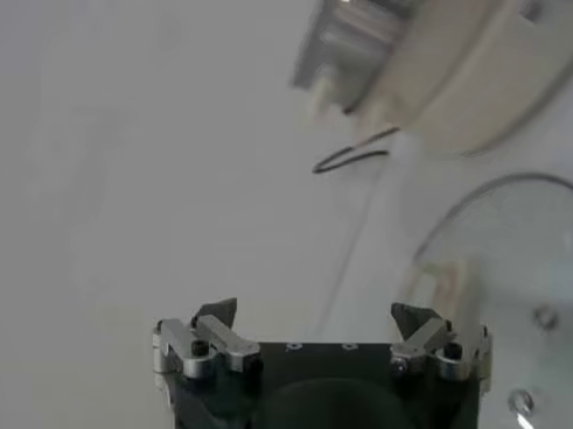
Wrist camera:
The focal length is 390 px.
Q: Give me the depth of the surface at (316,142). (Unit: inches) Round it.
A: Around 28 inches.
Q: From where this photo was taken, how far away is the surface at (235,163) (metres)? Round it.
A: 0.69 metres.
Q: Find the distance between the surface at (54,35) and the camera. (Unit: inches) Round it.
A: I'd say 26 inches.
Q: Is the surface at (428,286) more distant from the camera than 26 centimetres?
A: Yes
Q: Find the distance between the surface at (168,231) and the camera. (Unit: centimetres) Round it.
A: 67 centimetres from the camera.
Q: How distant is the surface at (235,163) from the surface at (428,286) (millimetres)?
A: It comes to 442 millimetres.
